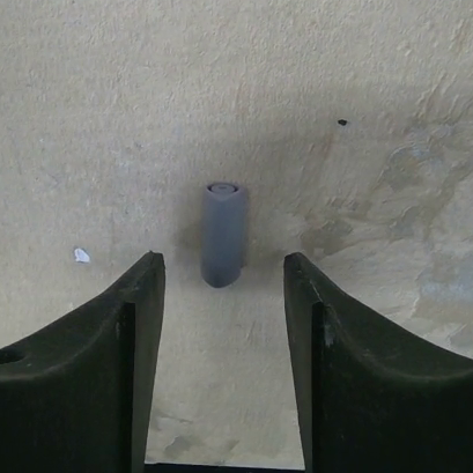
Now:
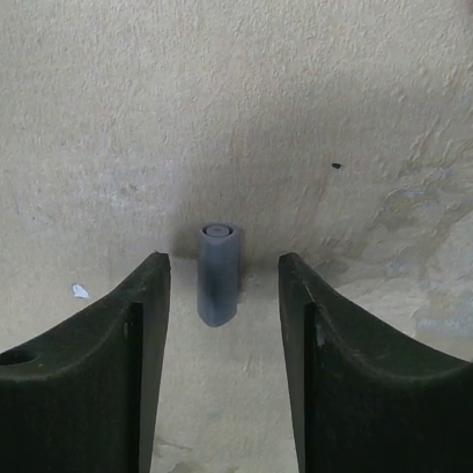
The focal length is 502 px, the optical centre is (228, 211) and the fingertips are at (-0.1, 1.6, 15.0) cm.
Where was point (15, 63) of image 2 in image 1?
[21, 16]
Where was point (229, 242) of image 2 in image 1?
[234, 200]
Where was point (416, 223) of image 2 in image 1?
[421, 182]
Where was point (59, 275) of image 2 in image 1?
[61, 238]
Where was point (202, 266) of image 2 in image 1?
[207, 225]
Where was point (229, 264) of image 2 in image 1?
[233, 223]
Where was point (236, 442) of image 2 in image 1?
[237, 414]
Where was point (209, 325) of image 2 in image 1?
[213, 286]
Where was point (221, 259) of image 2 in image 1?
[226, 217]
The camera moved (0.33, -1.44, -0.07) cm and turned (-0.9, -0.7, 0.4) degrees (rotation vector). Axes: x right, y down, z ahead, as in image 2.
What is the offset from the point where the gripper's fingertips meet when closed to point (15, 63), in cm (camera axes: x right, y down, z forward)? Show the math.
In image 1: (21, 16)
Lens distortion: small
Corrected for the turn = (21, 16) rotated by (0.9, 0.7, -0.4) degrees = (25, 9)
Parallax in y = 9 - 63 = -54 px
Pixels from centre = 9 - 211 = -202 px
Depth = (focal length · move down - pixels from centre · move ahead) / parallax = (502 · (-1.44) - (-202) · (-0.07)) / (-54) = (-722.88 - 14.14) / (-54) = -737.02 / (-54) = 13.6 cm
Right of the camera = (x - centre x) · depth / focal length = (15 - 228) · 13.6 / 502 = -5.8 cm
Down from the camera = (y - centre y) · depth / focal length = (63 - 211) · 13.6 / 502 = -4.0 cm
Offset = (right, down, depth) - fingertips = (-5.8, -4.0, 13.6) - (-0.1, 1.6, 15.0) = (-5.7, -5.6, -1.4) cm
Between the fingers? no
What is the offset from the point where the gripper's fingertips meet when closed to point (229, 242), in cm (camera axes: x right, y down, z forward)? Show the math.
In image 1: (234, 200)
Lens distortion: small
Corrected for the turn = (234, 200) rotated by (0.9, 0.7, -0.4) degrees = (240, 192)
Parallax in y = 192 - 242 = -50 px
Pixels from centre = 192 - 211 = -19 px
Depth = (focal length · move down - pixels from centre · move ahead) / parallax = (502 · (-1.44) - (-19) · (-0.07)) / (-50) = (-722.88 - 1.33) / (-50) = -724.21 / (-50) = 14.5 cm
Right of the camera = (x - centre x) · depth / focal length = (229 - 228) · 14.5 / 502 = 0.0 cm
Down from the camera = (y - centre y) · depth / focal length = (242 - 211) · 14.5 / 502 = 0.9 cm
Offset = (right, down, depth) - fingertips = (0.0, 0.9, 14.5) - (-0.1, 1.6, 15.0) = (0.1, -0.7, -0.5) cm
Between the fingers? yes
